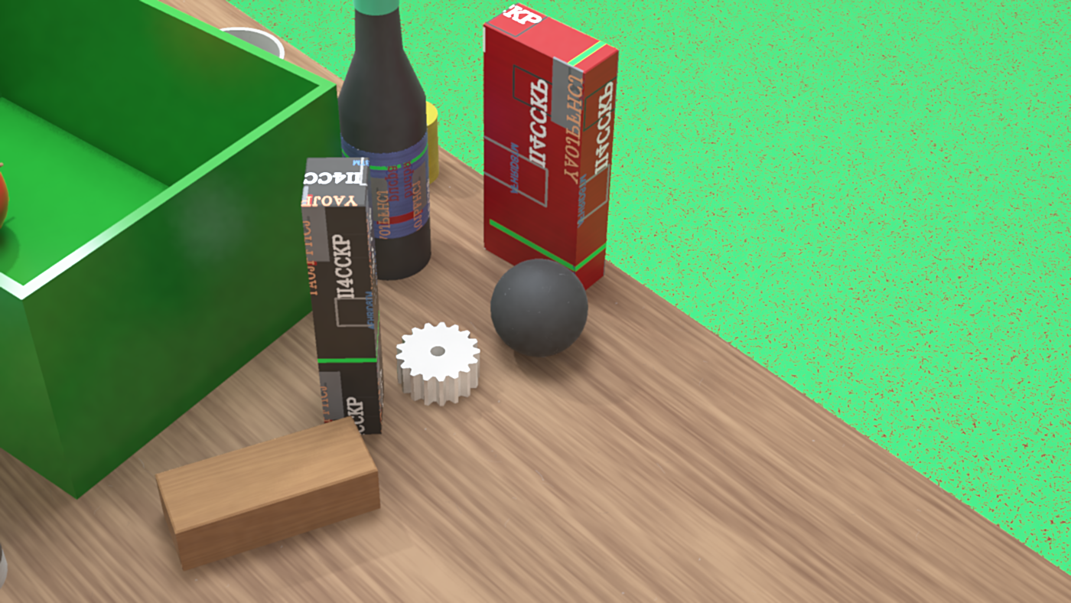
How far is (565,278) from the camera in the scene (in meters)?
1.041

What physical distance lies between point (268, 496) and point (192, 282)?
14.7cm

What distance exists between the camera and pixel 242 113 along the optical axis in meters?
1.084

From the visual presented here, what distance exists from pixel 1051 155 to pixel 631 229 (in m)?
0.728

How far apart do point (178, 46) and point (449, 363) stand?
0.969 ft

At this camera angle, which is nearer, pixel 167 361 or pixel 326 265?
pixel 326 265

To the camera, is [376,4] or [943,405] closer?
[376,4]

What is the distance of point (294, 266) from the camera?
106.3 centimetres

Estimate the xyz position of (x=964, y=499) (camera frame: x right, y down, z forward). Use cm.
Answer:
(55.4, 25.5, 201.3)

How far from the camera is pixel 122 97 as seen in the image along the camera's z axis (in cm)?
116.8

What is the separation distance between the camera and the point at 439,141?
255.3cm

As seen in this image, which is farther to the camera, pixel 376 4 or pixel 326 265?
pixel 376 4

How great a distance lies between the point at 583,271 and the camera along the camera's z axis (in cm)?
110.7

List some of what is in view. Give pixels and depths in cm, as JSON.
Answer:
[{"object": "ball", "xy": [538, 308], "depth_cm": 102.8}, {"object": "box", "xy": [547, 141], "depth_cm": 104.4}]

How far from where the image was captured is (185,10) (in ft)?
4.551

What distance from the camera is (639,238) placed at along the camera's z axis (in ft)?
7.818

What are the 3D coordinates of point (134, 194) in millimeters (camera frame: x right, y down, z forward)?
(-306, -81, 1191)

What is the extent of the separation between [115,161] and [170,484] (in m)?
0.377
